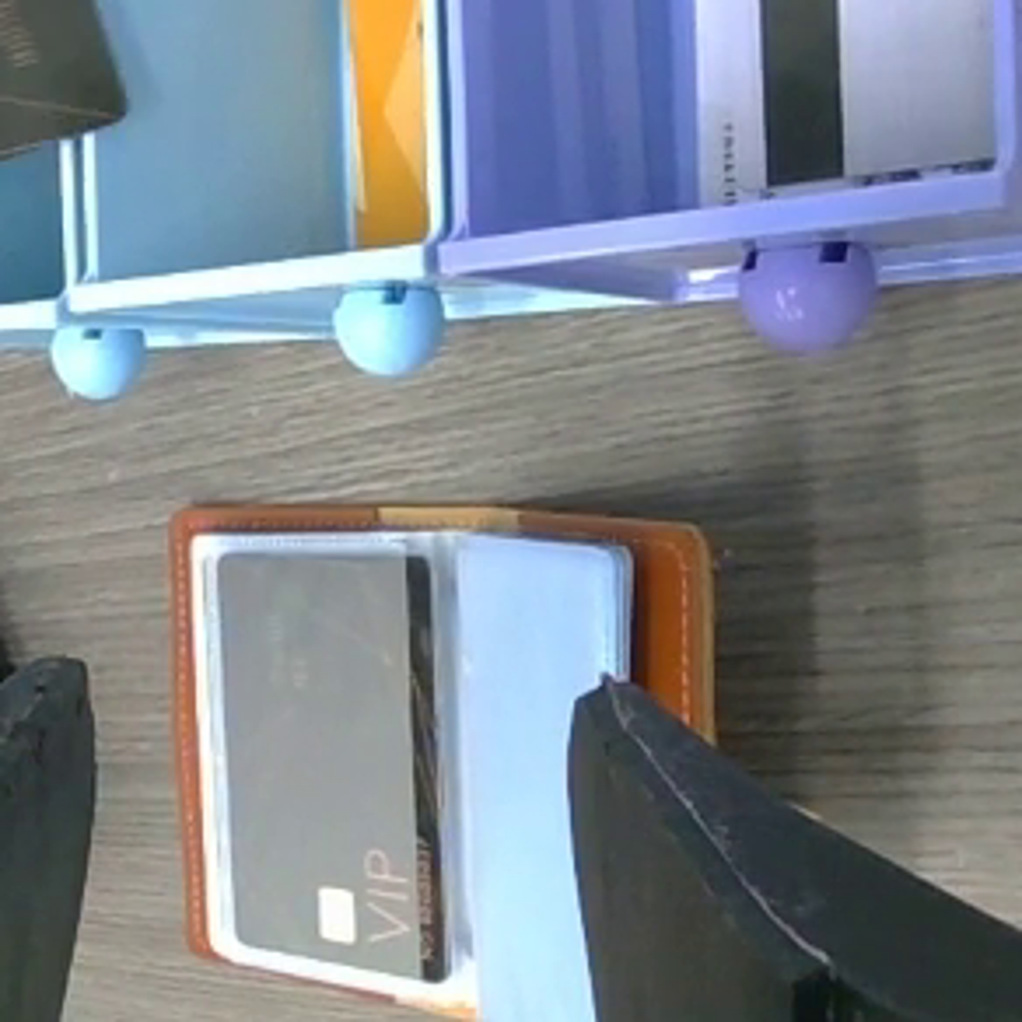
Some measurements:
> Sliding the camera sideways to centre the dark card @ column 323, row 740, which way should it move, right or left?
left
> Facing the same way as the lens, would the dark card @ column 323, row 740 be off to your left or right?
left
